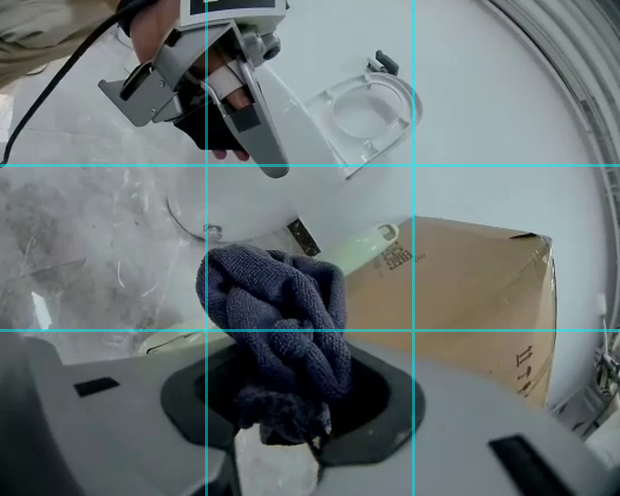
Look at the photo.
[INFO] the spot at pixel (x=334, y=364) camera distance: 7.1 centimeters
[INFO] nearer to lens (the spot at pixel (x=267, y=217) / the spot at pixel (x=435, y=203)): the spot at pixel (x=267, y=217)
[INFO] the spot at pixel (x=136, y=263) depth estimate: 27.2 centimeters
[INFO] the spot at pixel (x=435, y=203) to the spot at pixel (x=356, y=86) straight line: 70.4 centimeters
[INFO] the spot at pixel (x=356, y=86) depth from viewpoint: 59.6 centimeters
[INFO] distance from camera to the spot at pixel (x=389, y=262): 53.0 centimeters
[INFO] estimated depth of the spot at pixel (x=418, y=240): 52.3 centimeters
